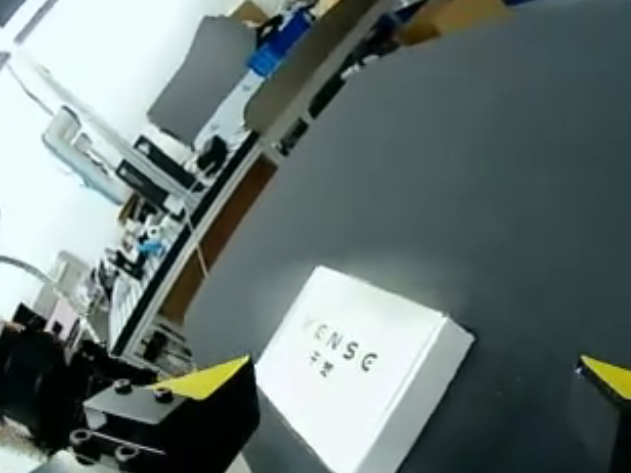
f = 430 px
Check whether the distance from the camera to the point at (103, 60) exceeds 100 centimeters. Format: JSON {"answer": true}
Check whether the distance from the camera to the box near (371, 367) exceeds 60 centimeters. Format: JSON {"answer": false}
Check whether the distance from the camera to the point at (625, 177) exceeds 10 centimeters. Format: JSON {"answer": true}
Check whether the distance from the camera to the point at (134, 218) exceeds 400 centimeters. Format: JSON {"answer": false}
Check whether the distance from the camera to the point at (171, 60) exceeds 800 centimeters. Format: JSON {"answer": false}
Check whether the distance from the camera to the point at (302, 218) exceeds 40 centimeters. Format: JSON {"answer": true}
